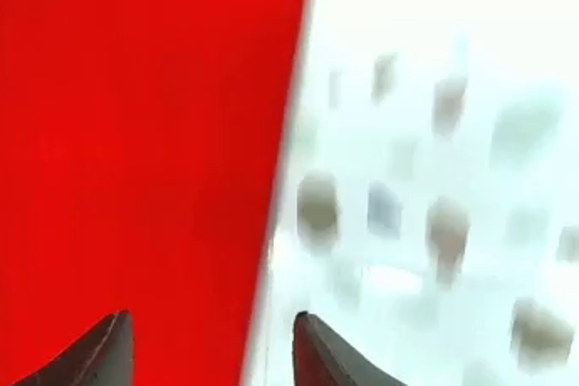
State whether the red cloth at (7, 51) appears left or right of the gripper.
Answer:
left
